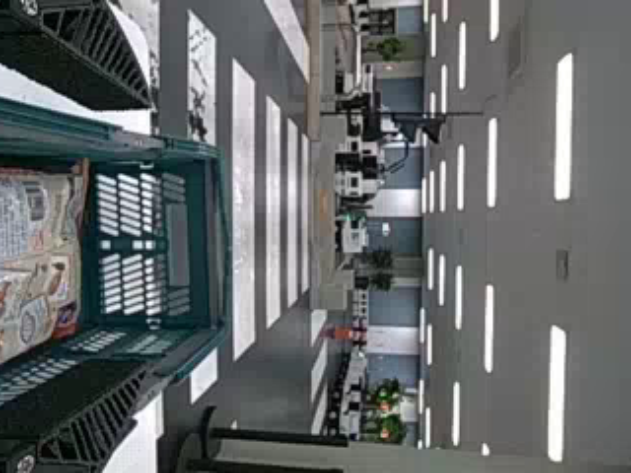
Camera-wise, point (x=541, y=351) or point (x=221, y=103), which is closer?
Point (x=221, y=103).
More than 50 ft between the camera and point (x=314, y=172)?
Nope.
By what amount is point (x=549, y=209) deeper than point (x=630, y=393) (feet)? No need to be exact.
4 ft.
How far into the scene is point (x=491, y=48), counting from the camera (feet)? No need to be exact.
20 ft.
Guess how far point (x=452, y=198) is from the lens. Measure in feet. No need to be exact.
30 ft.
Say how far point (x=221, y=103) is from point (x=630, y=393). Measure in feet. No need to be exact.
11 ft.
